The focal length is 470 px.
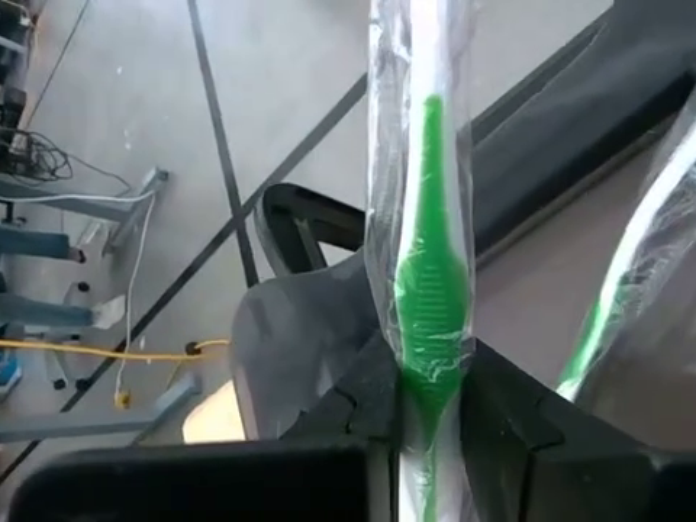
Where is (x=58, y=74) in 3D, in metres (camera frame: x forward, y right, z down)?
(4.441, -2.610, -1.687)

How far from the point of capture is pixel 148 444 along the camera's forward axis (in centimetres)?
206.8

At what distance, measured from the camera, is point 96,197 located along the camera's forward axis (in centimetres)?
242.8

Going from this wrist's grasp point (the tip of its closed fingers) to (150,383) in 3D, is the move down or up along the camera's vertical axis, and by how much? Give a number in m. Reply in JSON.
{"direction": "down", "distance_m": 0.540}

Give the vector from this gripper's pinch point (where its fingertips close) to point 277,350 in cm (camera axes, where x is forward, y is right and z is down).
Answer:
(7.3, -4.5, 1.4)

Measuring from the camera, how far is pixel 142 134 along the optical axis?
2.818 meters

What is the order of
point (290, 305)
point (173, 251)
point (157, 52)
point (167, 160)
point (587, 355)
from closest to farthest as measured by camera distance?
point (587, 355) < point (290, 305) < point (173, 251) < point (167, 160) < point (157, 52)

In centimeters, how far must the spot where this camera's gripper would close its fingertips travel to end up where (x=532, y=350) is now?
8.3

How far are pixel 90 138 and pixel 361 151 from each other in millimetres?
2764

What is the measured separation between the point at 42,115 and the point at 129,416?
3.829 metres

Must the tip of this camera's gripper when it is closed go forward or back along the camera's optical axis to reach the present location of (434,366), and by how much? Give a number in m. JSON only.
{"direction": "back", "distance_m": 0.026}

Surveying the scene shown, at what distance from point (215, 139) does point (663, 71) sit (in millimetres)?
2236

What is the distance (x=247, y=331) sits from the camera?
17.3 cm

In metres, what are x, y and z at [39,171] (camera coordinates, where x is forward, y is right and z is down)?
(2.502, -1.564, -0.453)

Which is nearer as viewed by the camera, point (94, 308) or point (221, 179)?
point (221, 179)

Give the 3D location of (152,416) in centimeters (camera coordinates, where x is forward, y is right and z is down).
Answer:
(200.4, -80.8, 65.0)

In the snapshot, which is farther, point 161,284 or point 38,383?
point 38,383

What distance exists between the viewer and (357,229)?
272 mm

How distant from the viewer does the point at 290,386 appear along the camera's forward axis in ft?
0.615

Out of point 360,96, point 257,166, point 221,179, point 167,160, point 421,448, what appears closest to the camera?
point 421,448

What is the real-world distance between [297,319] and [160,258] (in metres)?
2.372

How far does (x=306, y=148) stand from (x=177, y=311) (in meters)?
0.977

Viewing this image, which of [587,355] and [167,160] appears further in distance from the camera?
[167,160]

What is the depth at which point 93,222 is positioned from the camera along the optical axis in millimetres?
2821

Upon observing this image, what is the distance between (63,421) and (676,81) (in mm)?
2245

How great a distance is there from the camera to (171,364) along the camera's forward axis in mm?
2089

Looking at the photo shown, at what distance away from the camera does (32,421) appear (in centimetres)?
183.6
